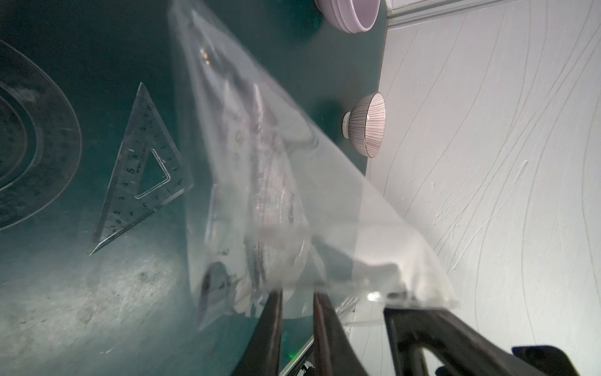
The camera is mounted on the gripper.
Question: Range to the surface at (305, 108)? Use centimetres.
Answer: Roughly 31.0cm.

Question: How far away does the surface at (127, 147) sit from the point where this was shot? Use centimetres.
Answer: I'd estimate 15.2cm.

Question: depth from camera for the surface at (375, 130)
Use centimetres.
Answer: I'd say 43.0cm.

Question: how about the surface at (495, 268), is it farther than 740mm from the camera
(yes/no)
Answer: No

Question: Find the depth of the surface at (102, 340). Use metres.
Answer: About 0.158m from the camera.

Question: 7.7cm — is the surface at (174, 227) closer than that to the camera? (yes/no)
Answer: No

